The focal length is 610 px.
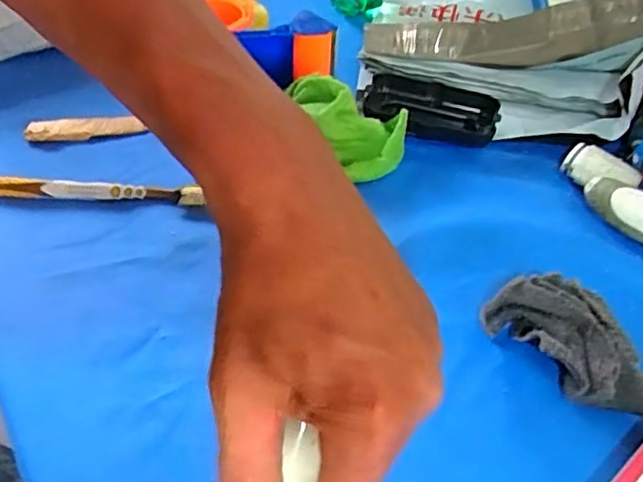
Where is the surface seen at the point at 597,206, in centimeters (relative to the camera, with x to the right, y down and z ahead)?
(20.5, -2.6, 44.7)

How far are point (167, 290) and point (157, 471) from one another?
120 millimetres

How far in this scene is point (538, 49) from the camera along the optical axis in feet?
1.858

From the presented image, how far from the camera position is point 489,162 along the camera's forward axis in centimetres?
49.8

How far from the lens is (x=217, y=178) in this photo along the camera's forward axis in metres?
0.213

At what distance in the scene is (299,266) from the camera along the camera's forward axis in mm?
201

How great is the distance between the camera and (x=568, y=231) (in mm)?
446

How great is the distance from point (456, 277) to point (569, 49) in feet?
0.948

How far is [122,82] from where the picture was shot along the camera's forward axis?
0.243 metres

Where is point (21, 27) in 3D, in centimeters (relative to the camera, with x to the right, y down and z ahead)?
(-26.2, -18.6, 52.8)

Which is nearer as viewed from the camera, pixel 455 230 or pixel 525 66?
pixel 455 230

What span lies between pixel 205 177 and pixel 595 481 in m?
0.269

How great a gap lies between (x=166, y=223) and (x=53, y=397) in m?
0.141

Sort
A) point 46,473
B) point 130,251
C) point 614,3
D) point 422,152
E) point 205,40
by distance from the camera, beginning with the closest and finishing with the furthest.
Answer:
point 205,40, point 46,473, point 130,251, point 422,152, point 614,3

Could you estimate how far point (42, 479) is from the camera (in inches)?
12.48

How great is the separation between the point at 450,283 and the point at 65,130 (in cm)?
32.8

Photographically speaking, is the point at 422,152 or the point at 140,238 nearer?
the point at 140,238

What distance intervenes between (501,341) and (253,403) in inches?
8.53

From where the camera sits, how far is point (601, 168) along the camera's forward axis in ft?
1.508

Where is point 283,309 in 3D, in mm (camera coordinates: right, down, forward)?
(-12, 22, 198)

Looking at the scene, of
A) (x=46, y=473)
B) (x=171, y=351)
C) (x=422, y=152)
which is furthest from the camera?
(x=422, y=152)

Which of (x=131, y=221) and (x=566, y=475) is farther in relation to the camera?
(x=131, y=221)

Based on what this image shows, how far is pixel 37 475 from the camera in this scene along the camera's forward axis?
12.54 inches
